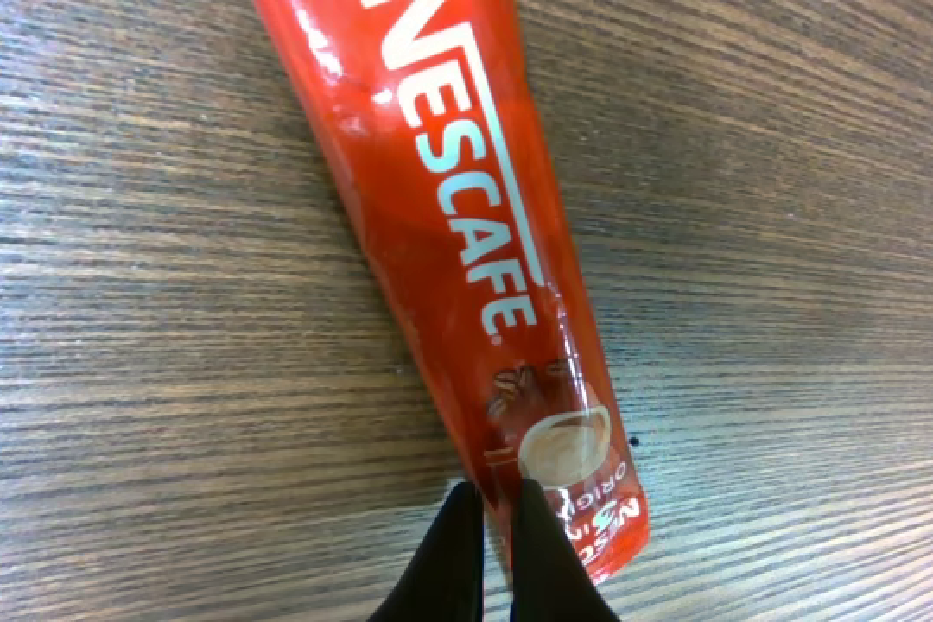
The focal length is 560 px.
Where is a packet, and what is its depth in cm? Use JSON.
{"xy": [405, 66], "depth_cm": 6.2}
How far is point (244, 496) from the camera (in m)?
0.084
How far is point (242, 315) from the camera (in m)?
0.074
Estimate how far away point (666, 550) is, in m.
0.138
